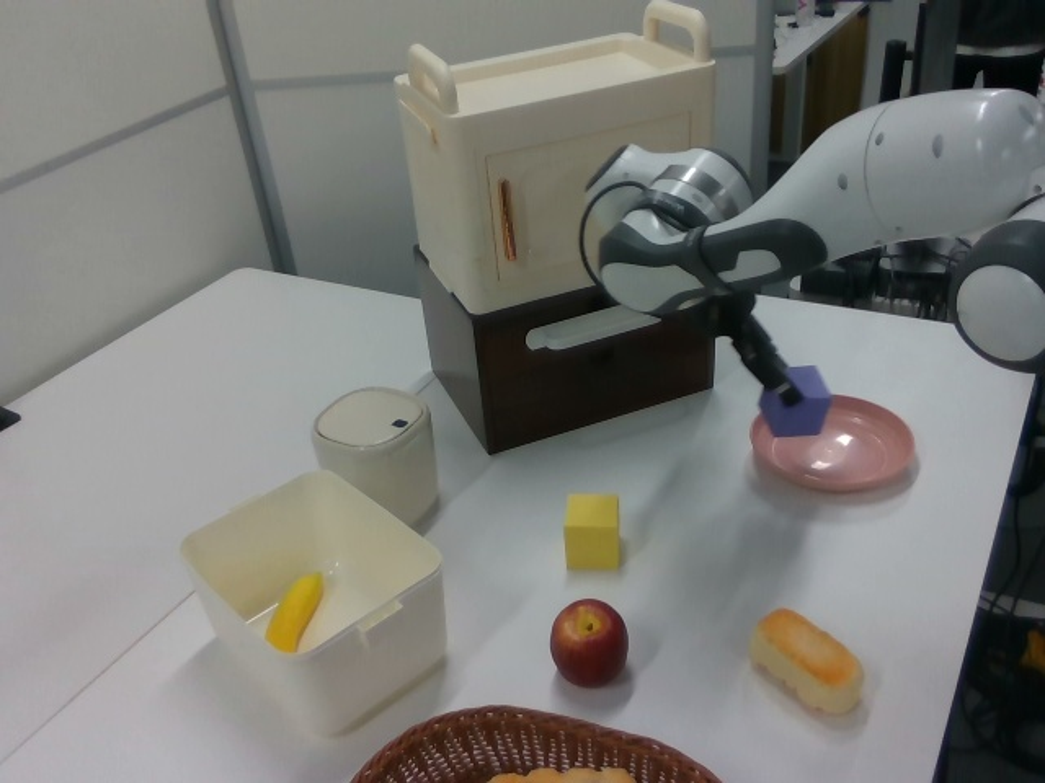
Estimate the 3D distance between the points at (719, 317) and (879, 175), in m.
0.37
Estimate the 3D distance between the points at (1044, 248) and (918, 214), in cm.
12.1
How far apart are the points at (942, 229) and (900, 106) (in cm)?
10.0
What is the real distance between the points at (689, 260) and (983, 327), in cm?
29.1
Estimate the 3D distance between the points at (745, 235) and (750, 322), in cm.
32.7
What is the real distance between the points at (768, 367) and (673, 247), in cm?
26.0
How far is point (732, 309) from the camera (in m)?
1.10
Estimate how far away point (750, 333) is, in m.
1.11
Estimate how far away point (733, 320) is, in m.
1.11
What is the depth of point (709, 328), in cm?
112.0
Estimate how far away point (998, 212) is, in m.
0.71
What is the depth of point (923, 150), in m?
0.72
